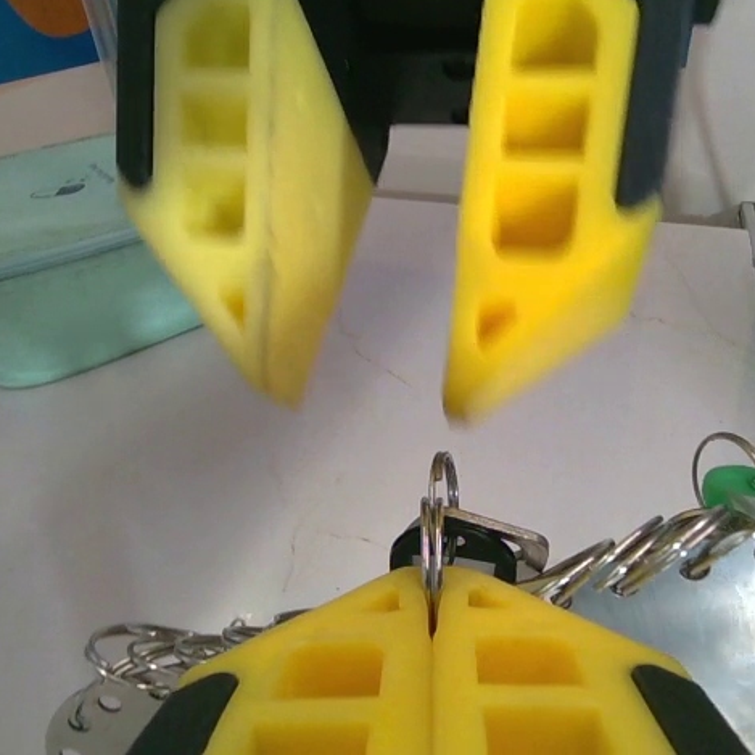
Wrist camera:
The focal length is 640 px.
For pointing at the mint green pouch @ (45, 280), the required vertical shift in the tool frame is down.
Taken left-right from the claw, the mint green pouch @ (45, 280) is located 24 cm to the left.
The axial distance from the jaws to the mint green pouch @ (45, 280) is 30 cm.
